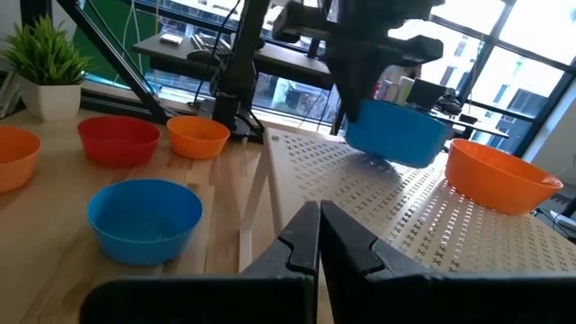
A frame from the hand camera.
For the point at <187, 23> and the point at <138, 202>, whose distance to the camera is larger?
the point at <187, 23>
What's the distance to the point at <49, 157> from the camera position?
433 mm
Is the point at <229, 262> less than 700 mm away from where the picture was taken? Reply YES or NO.
YES
Need depth of the point at <535, 112> from the camera.
3857 mm
